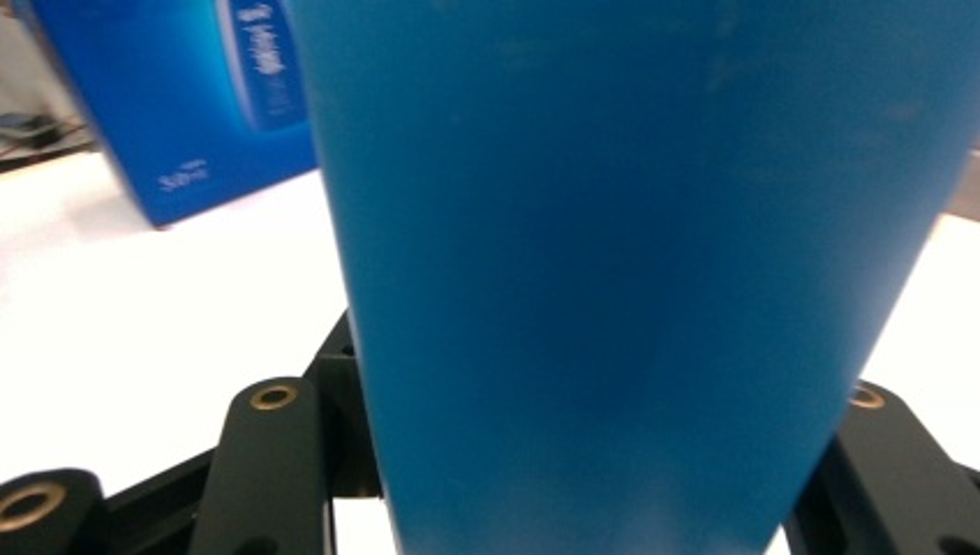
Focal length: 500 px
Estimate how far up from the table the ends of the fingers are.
4.7 inches
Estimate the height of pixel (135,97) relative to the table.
3.8 inches
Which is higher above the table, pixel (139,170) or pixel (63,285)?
Pixel (139,170)
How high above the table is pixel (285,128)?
1.8 inches
